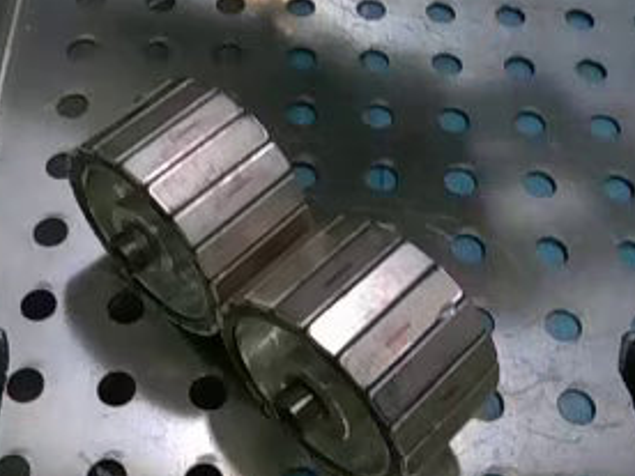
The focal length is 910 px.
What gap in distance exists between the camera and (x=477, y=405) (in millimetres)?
121

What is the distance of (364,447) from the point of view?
0.388 ft

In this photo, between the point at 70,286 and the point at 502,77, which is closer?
the point at 70,286

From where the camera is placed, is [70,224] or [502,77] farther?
[502,77]

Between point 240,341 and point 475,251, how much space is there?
0.052 meters

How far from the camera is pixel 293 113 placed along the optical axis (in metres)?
0.176

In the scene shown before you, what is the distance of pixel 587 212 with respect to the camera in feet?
0.546

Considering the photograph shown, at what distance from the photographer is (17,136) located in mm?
166

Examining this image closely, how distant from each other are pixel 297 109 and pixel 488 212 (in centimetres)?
4.2

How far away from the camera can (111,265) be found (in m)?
0.151

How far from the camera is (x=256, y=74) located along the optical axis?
0.179 m

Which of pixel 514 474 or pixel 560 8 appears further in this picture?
pixel 560 8

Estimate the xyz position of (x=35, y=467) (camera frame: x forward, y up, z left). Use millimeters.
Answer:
(130, -35, 42)

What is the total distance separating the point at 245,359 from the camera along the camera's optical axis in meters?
0.131

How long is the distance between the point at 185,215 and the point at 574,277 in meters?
0.072

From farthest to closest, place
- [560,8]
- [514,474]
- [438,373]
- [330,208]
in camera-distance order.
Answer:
[560,8] > [330,208] > [514,474] > [438,373]

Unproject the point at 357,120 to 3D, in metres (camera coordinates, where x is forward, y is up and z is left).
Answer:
(0.175, 0.022, -0.007)

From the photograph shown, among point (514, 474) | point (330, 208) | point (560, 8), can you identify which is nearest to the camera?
point (514, 474)

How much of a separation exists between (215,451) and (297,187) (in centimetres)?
4.2

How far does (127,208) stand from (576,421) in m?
0.077

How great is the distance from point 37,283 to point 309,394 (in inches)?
2.17

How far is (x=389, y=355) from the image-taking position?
11.2cm

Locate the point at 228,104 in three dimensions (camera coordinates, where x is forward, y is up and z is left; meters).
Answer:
(0.133, 0.020, 0.013)
